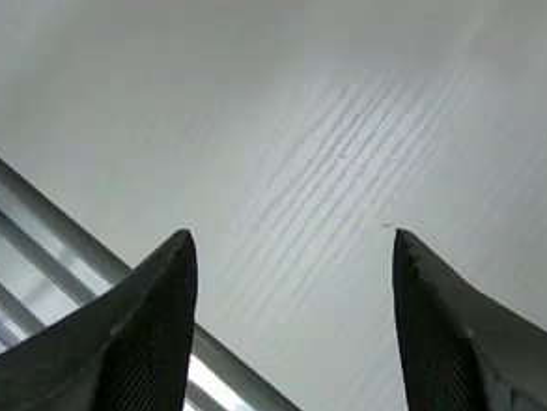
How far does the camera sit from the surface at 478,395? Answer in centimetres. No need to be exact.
around 8 cm
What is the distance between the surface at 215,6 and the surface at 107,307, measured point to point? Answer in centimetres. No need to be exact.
around 22 cm
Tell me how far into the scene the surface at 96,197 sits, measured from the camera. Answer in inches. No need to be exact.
around 13 in
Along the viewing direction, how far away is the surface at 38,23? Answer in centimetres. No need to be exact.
around 34 cm
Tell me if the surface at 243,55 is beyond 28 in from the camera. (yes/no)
no
